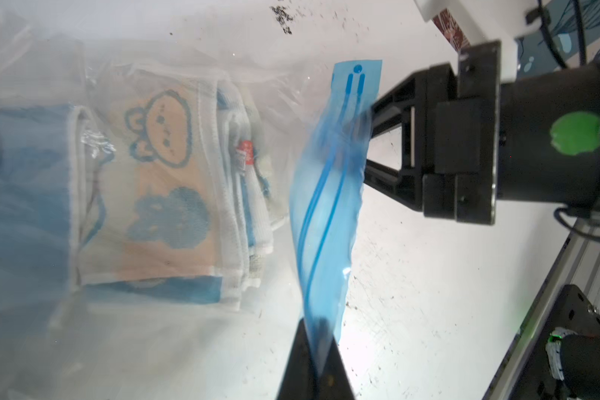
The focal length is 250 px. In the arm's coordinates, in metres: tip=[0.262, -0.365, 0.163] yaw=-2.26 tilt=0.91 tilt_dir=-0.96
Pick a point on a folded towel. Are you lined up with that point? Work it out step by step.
Folded towel: at (164, 201)
Spot straight below the gripper: (258, 312)
Gap right in the image ≈ -0.091 m
Gap up in the image ≈ 0.086 m
Image right, in the arm's axes = (cos(yaw), sin(yaw)) = (cos(-2.26), sin(-2.26)) = (-0.636, -0.772)
Image up, in the arm's axes = (-sin(yaw), cos(yaw)) = (0.772, -0.636)
Move = gap right · image right + gap up · image up = -0.091 · (-0.636, -0.772) + 0.086 · (0.772, -0.636) = (0.124, 0.016) m
New position = tip + move = (0.262, -0.365) + (0.124, 0.016) = (0.386, -0.349) m
Length of the move = √(0.124² + 0.016²) = 0.125 m
Lined up (within 0.02 m)? 0.125 ≥ 0.02, so no
